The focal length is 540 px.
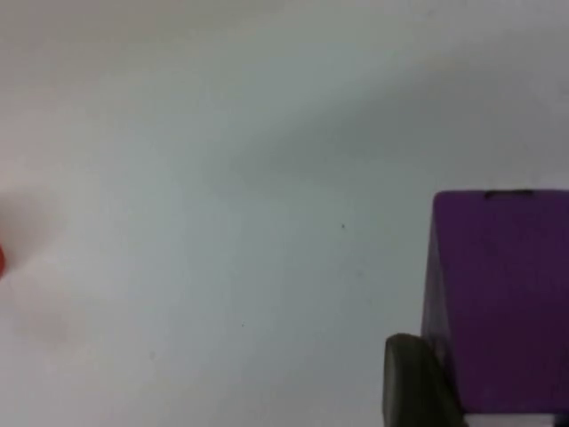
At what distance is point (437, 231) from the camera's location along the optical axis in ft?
0.34

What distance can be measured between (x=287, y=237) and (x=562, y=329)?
0.553 ft

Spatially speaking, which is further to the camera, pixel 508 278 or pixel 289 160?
pixel 289 160

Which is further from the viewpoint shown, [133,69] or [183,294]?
[183,294]

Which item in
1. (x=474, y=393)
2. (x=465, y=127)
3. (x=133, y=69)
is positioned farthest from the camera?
(x=465, y=127)

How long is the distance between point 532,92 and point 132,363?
0.743 ft

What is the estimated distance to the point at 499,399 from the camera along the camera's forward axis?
8.9 centimetres

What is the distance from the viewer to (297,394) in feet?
0.91

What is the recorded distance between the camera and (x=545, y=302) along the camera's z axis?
96mm

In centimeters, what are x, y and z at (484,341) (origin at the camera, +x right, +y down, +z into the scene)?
(3.4, 1.9, 9.3)

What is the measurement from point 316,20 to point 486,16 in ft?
0.25

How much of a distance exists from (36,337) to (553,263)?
0.742ft

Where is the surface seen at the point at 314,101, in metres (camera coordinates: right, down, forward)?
(0.014, -0.056, 0.240)

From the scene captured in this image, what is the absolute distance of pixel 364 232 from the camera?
0.26 meters

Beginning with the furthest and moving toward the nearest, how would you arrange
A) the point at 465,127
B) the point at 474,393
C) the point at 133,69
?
the point at 465,127
the point at 133,69
the point at 474,393

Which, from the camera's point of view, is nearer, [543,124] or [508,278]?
[508,278]

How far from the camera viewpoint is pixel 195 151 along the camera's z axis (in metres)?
0.24

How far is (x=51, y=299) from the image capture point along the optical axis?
247 mm

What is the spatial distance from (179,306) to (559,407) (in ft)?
0.63

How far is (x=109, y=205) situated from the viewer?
240mm

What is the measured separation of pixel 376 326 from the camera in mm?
273

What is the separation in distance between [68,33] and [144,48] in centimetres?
3.0

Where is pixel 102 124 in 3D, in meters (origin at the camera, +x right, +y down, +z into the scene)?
(-0.077, -0.044, 0.231)
